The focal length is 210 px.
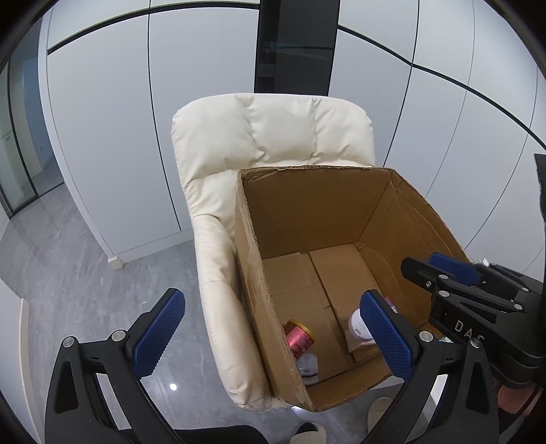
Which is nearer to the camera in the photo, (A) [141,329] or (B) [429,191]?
(A) [141,329]

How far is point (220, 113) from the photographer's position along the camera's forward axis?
14.68 inches

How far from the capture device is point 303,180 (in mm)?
311

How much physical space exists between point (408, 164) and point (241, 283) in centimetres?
150.3

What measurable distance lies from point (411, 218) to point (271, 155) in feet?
1.091

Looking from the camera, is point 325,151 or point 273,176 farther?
point 325,151

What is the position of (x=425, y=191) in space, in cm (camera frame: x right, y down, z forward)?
(109.5, -28.1, 117.8)

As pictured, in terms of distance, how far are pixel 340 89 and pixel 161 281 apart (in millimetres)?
1240

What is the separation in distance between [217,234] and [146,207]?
1.985 ft

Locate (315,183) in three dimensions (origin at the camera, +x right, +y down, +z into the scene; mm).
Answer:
(70, -74, 321)

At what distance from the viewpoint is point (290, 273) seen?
16.36 inches

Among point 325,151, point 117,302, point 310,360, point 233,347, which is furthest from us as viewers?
point 117,302

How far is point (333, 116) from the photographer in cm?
46.2

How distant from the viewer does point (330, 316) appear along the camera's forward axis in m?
0.361

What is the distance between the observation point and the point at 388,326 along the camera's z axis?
74mm

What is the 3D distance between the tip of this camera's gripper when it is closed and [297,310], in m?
0.261

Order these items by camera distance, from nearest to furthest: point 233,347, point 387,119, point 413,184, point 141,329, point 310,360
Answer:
1. point 141,329
2. point 233,347
3. point 310,360
4. point 387,119
5. point 413,184

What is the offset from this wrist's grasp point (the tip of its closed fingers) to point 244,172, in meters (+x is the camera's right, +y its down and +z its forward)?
(-0.036, -0.112, 0.140)

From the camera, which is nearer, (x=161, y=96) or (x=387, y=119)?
(x=161, y=96)

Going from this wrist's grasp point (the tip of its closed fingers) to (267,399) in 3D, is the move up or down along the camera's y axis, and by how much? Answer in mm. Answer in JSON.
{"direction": "down", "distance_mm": 191}

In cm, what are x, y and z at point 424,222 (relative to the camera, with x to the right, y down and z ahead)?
(26.7, -1.5, 29.4)

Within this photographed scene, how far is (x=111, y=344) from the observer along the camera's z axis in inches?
2.11

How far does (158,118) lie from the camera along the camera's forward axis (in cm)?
56.1

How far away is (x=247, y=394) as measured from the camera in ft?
0.615

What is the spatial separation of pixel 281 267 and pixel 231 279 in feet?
0.485

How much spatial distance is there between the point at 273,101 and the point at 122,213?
0.726 meters

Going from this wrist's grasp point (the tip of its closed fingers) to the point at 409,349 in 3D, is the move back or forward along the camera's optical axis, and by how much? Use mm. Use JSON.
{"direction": "back", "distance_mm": 75}
